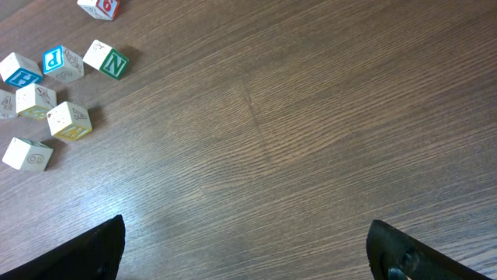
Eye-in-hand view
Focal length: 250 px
Along the approach direction, how far must the gripper still advance to reach the topmost cube located at <101, 12>? -> 28.5 centimeters
Is the top cube located at <21, 74> on the left or right of the gripper as seen in the photo? -> left
What's the spacing between the jaw tips and the yellow-faced cube located at <70, 124>? -> 27.0 centimeters
find the forward offset of the top cube located at <21, 74> from the fingertips along the gripper's axis -> 25.5 centimeters
Measure how far the topmost cube located at <101, 12> sits above or below the gripper's centerline in the wrist view. -> up: 8.7 centimeters
Which direction and how far sideways to align the fingertips with the topmost cube located at <101, 12>? -> left: 18.7 centimeters
